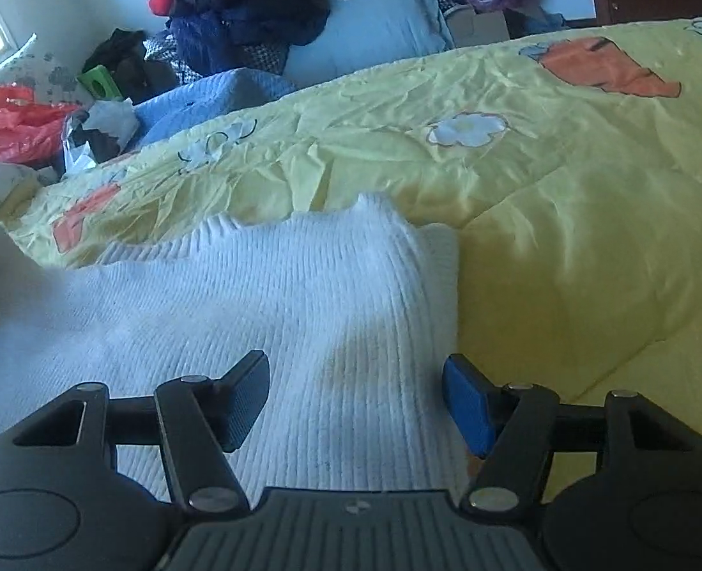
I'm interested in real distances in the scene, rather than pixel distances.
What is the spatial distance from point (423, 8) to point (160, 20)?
61.29 inches

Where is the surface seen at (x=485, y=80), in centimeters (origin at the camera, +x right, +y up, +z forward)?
(12.2, 18.3, 38.9)

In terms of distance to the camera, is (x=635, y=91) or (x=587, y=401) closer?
(x=587, y=401)

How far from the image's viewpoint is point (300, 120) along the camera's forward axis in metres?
0.453

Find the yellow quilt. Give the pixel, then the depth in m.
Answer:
(649, 218), 0.215 m

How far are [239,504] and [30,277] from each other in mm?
366

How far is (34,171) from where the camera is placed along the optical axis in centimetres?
71.9

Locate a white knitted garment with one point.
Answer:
[247, 307]

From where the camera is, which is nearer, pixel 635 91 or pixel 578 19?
pixel 635 91

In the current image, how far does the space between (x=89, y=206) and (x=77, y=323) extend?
29.5 cm

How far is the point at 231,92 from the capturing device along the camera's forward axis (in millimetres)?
673

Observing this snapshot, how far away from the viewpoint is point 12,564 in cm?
3.9

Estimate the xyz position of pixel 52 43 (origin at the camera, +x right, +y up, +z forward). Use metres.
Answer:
(-1.673, 1.304, 2.009)

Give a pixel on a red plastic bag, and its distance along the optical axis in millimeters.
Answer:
(4, 128), 768 millimeters

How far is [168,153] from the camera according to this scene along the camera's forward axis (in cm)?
54.6

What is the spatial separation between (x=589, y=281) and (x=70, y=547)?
22.0 centimetres

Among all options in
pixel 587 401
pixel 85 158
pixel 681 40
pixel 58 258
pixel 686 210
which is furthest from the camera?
pixel 85 158

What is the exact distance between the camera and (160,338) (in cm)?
23.4

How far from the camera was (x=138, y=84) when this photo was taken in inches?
77.79

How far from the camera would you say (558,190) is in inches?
10.00
